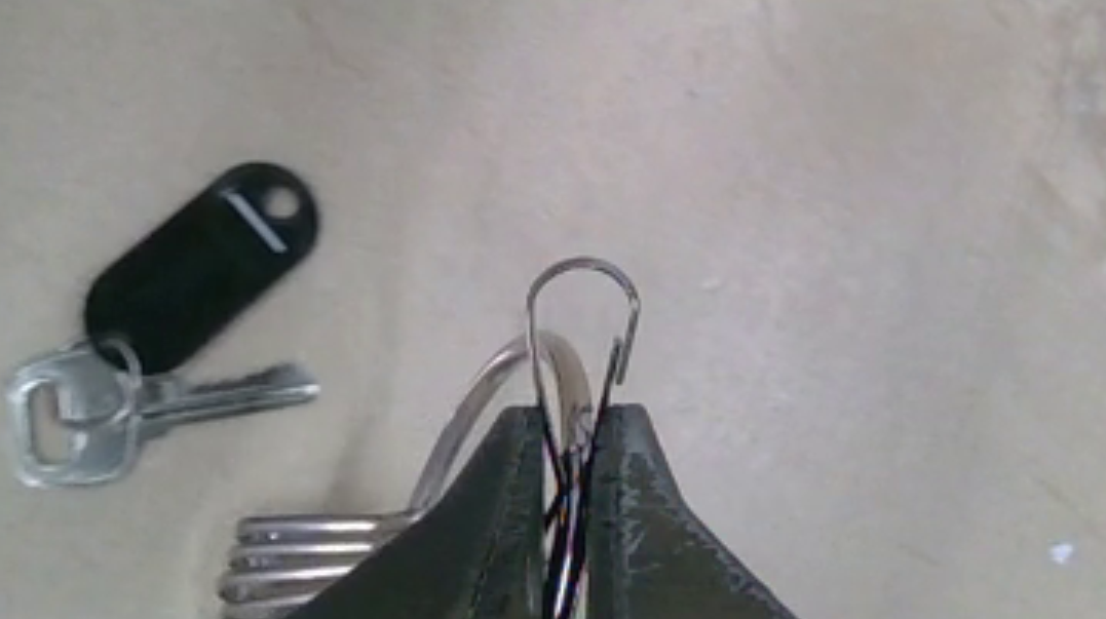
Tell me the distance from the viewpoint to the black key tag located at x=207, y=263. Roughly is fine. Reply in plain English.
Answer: The z-distance from the camera to the black key tag located at x=207, y=263 is 22 centimeters.
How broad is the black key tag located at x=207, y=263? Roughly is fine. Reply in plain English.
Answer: The physical width of the black key tag located at x=207, y=263 comes out to 2 centimeters.
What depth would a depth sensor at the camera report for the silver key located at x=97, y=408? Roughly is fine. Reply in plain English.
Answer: Looking through the camera, the silver key located at x=97, y=408 is about 22 centimeters away.
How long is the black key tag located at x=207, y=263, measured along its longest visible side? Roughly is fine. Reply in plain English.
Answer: In the real world, the longest dimension of the black key tag located at x=207, y=263 is about 4 centimeters.
